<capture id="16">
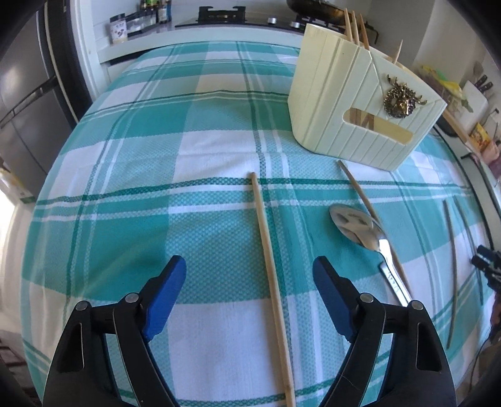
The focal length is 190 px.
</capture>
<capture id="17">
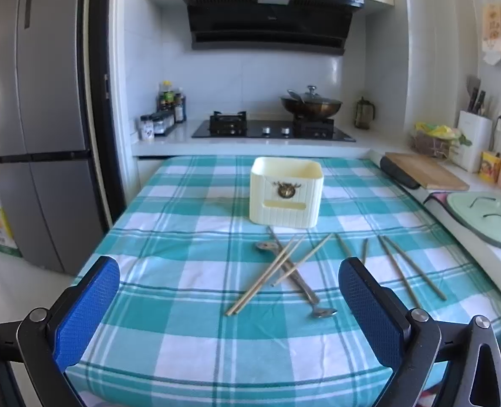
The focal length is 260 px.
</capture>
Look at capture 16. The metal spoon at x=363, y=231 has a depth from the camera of one hundred forty millimetres.
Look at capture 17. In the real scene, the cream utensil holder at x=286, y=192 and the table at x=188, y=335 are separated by three hundred forty-nine millimetres, point to point.
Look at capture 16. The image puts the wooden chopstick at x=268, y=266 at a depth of one hundred thirty-one millimetres.
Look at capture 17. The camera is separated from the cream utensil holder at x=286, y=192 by five hundred fifty-eight millimetres.
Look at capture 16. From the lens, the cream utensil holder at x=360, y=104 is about one hundred thirty-two millimetres away.
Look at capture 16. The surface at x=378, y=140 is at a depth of one hundred sixty-two millimetres.
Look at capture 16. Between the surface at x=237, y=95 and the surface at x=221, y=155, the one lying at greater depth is the surface at x=237, y=95.
